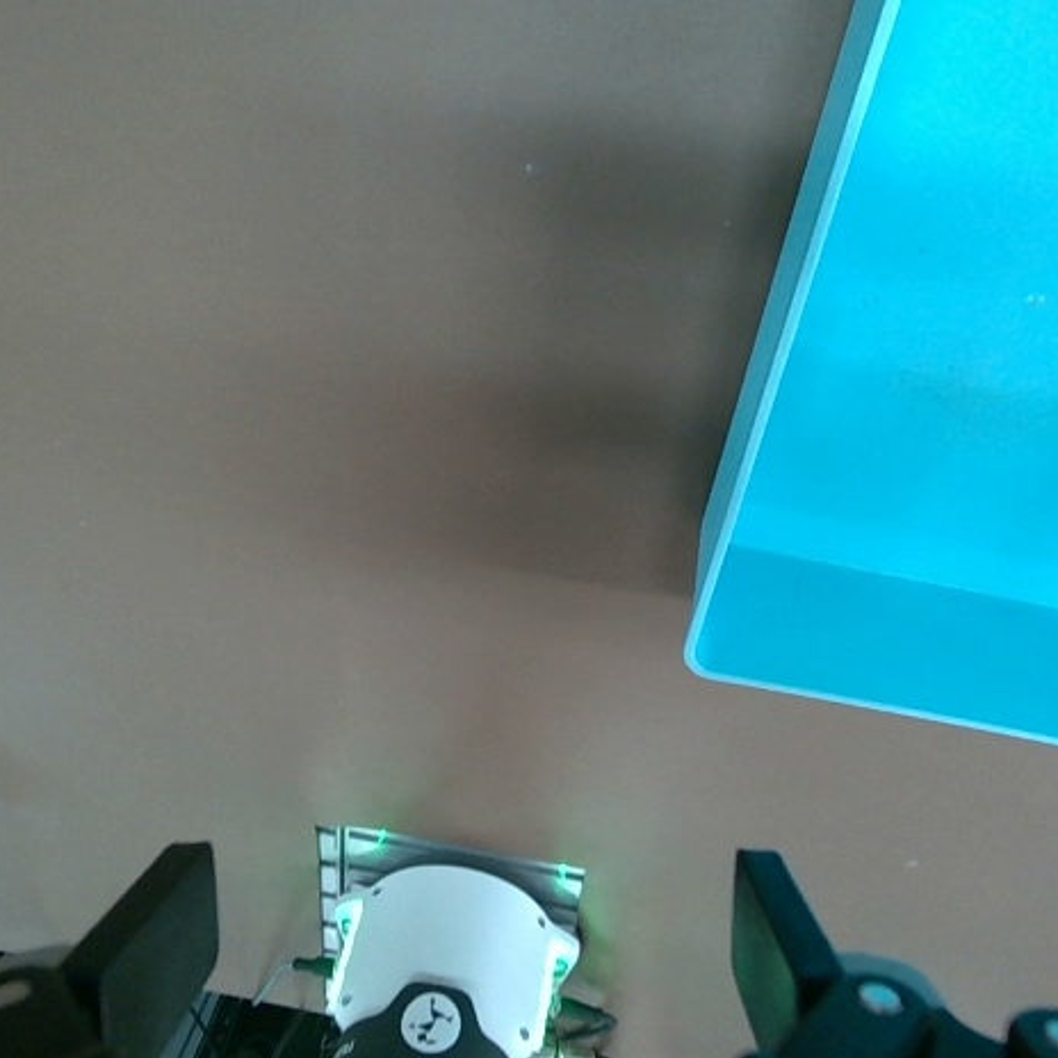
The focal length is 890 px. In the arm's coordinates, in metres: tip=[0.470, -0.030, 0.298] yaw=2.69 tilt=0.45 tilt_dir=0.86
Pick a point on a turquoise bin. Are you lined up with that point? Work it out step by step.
Turquoise bin: pixel (983, 518)
Going straight down, the gripper lands at: (588, 347)
Error right in the picture ~ 0.201 m
Error up in the picture ~ -0.082 m
Picture right, in the arm's axes = (cos(yaw), sin(yaw)) = (cos(2.69), sin(2.69)) = (-0.900, 0.436)
Picture up, in the arm's axes = (-sin(yaw), cos(yaw)) = (-0.436, -0.900)
Move = error right * picture right + error up * picture up = 0.201 * (-0.900, 0.436) + (-0.082) * (-0.436, -0.900) = (-0.145, 0.161) m
Target = tip + move = (0.470, -0.030) + (-0.145, 0.161) = (0.325, 0.131) m
Length of the move = sqrt((-0.145)**2 + 0.161**2) = 0.217 m
Lined up (within 0.02 m)? 0.217 >= 0.02, so no
